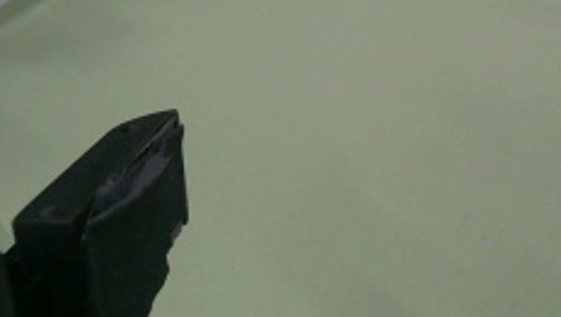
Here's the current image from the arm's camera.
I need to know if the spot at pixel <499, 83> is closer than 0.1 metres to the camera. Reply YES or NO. NO
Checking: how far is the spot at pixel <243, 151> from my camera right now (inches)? 9.6 inches from the camera.
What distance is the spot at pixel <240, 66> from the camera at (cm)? About 27.6 centimetres from the camera.
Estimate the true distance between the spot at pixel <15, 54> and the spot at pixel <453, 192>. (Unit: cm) I get 28.6 centimetres.
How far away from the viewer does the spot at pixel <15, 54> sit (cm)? It's roughly 34.5 centimetres from the lens.
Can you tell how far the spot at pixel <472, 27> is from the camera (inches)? Roughly 9.5 inches.
